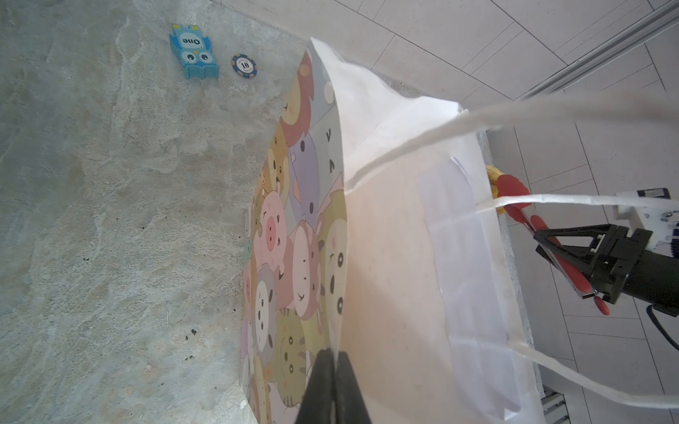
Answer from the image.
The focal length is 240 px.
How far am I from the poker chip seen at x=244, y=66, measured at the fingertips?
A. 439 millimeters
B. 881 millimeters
A.

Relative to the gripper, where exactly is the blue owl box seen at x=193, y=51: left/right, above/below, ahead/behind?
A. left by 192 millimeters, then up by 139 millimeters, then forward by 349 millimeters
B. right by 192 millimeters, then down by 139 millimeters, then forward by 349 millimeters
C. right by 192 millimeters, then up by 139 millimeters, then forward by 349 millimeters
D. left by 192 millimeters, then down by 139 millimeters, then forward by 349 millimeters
A.

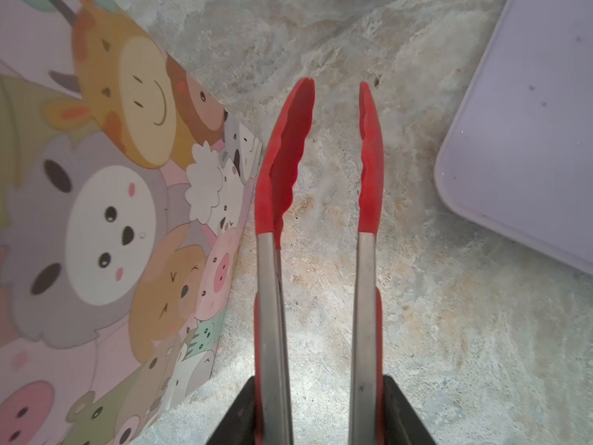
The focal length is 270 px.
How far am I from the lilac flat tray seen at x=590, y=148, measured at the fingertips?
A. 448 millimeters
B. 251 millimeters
B.

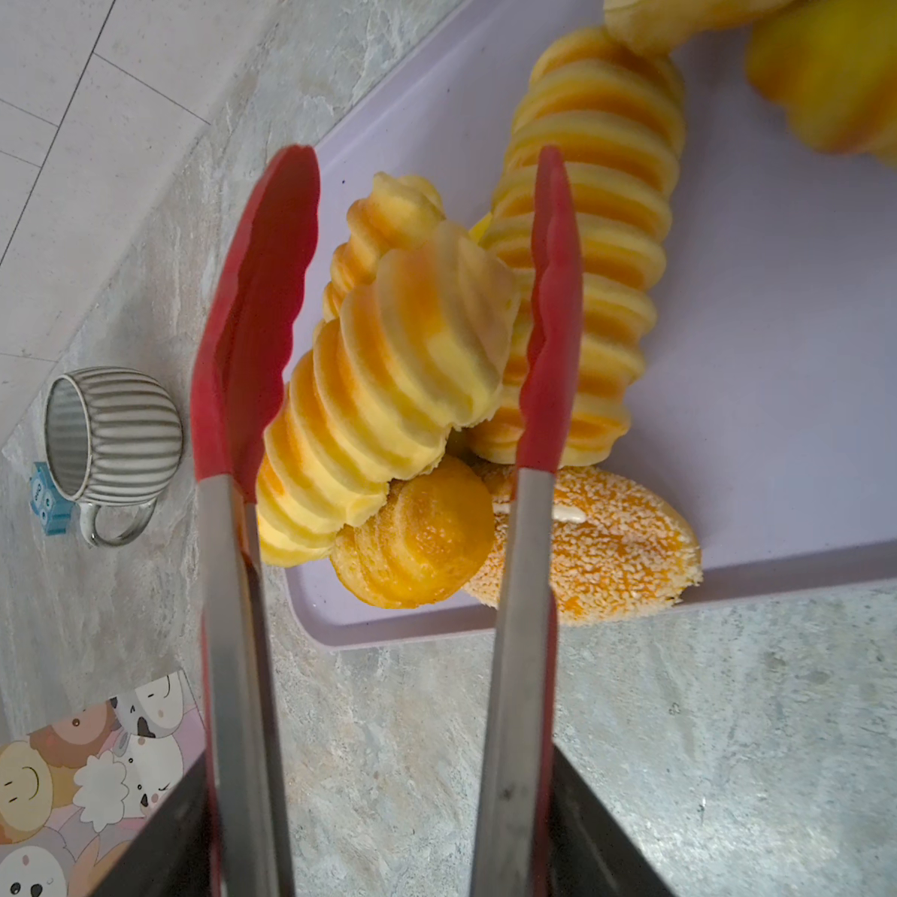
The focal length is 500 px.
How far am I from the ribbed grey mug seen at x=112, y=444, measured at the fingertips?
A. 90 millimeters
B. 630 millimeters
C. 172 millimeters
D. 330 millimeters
D.

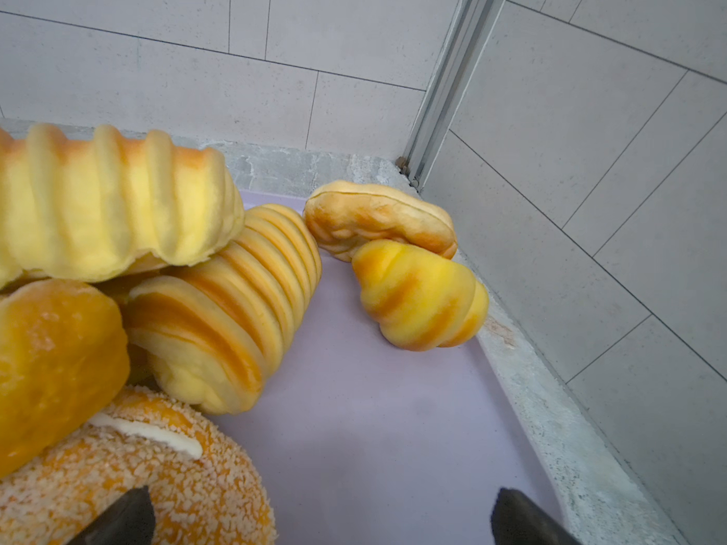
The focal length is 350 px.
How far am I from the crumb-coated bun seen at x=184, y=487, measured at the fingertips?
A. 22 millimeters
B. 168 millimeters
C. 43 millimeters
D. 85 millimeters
C.

